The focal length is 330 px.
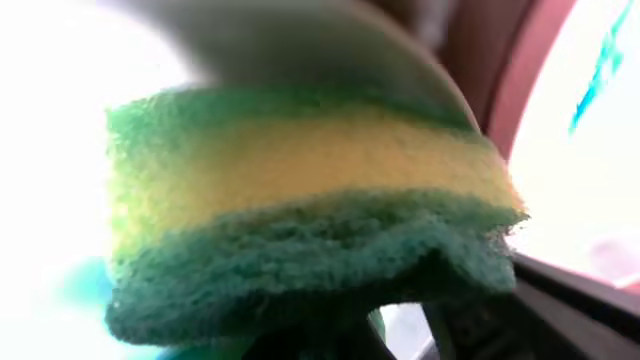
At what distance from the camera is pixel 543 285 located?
91 mm

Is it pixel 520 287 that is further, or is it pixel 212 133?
pixel 520 287

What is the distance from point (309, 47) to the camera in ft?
0.22

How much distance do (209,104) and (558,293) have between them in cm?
10.2

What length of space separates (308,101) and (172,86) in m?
0.03

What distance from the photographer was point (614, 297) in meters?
0.09

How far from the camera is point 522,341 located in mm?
80

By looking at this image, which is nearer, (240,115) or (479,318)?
(240,115)

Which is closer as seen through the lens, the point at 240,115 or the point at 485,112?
the point at 240,115

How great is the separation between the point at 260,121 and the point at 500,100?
8.4 centimetres

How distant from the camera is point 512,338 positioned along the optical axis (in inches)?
3.23

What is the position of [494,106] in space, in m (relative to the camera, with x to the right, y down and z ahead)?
(0.057, -0.025, 0.107)

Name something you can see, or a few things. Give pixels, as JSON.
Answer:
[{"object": "green-and-yellow sponge", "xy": [301, 200]}]

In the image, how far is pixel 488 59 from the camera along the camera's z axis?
0.10 m

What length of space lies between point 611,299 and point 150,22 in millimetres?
127

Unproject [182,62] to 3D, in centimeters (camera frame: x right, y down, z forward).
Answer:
(-2.6, -2.2, 6.1)

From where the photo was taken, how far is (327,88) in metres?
0.07

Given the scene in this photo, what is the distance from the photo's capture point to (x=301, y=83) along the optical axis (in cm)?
6.7
